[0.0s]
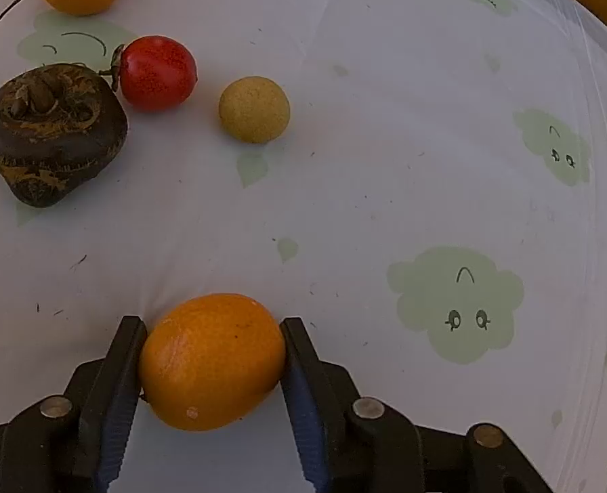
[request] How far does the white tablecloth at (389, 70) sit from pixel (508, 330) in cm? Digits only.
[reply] 12.6
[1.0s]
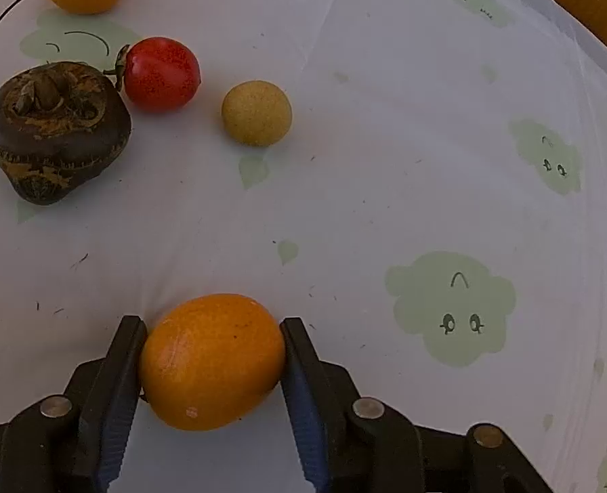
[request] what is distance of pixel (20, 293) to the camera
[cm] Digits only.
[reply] 10.8
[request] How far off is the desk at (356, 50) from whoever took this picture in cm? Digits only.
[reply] 18.1
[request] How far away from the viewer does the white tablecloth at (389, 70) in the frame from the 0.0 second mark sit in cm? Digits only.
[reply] 17.8
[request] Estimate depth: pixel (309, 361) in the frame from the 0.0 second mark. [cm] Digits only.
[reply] 10.3
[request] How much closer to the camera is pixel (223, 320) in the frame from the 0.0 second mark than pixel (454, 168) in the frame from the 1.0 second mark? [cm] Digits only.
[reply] 7.7
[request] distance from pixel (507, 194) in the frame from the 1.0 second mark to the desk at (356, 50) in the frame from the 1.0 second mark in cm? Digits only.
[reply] 10.1
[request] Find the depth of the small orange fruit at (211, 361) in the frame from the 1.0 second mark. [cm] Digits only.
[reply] 9.7
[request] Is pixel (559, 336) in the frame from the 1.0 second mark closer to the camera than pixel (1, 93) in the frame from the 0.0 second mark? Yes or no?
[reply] No
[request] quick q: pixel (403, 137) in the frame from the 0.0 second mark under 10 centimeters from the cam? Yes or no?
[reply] No
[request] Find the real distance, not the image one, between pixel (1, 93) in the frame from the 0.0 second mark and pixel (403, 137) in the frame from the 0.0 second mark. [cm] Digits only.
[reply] 15.3
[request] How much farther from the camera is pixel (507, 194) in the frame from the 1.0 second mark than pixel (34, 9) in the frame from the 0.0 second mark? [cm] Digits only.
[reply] 5.4
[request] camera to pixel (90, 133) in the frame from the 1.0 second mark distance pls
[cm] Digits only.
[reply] 10.9
